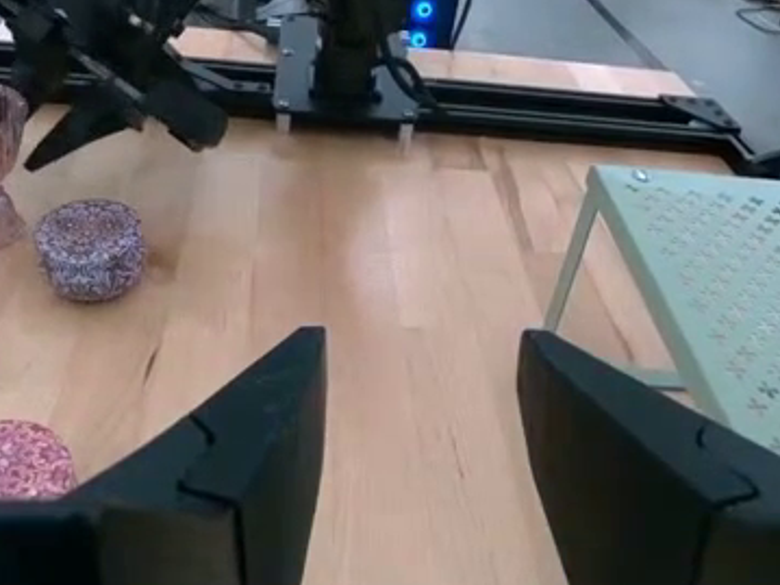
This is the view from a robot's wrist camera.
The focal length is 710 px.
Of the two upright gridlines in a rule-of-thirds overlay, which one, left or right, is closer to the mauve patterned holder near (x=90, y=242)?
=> left
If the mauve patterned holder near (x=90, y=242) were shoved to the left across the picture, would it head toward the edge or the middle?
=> the edge
